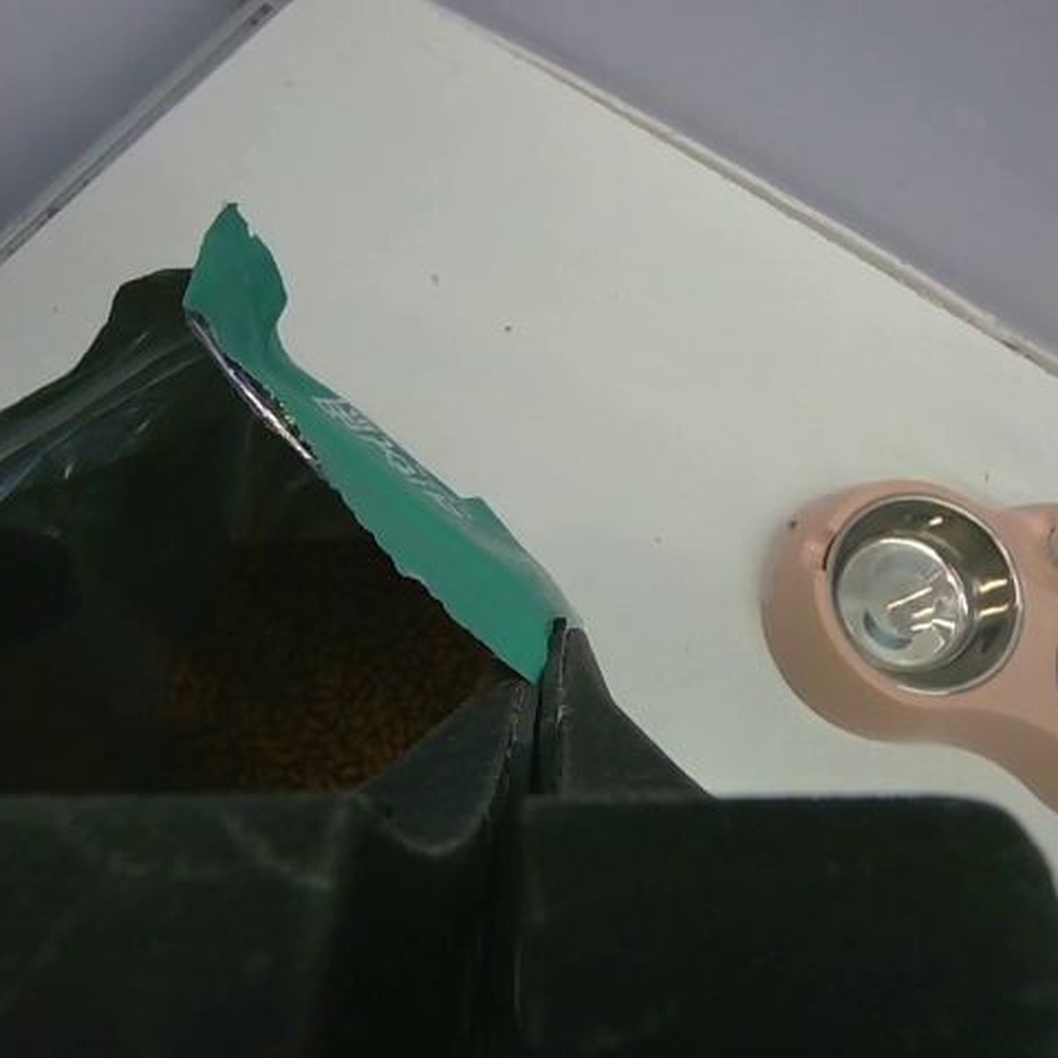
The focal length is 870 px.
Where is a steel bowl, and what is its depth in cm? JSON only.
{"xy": [924, 585], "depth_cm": 53.1}
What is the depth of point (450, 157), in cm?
61.4
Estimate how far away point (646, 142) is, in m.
0.643
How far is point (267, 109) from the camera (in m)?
0.606
